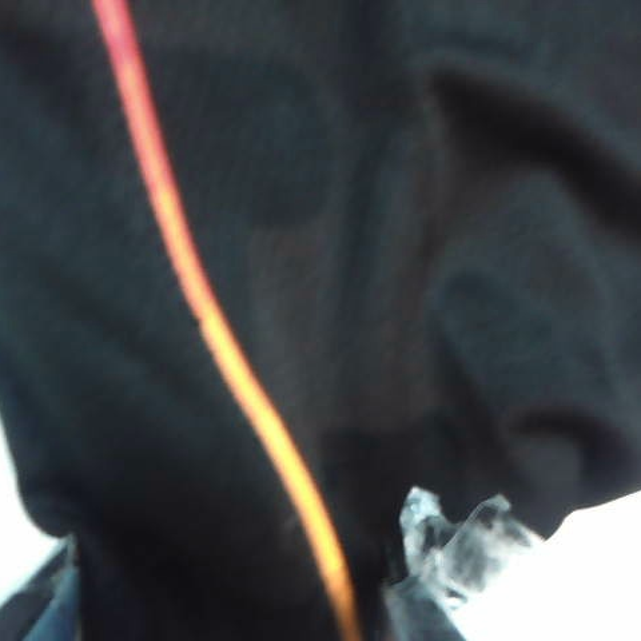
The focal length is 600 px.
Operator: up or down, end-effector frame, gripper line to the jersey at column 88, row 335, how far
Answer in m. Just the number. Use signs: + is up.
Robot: 0.029
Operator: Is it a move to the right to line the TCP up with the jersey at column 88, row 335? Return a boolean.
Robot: False
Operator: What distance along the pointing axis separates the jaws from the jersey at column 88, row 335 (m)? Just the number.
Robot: 0.021
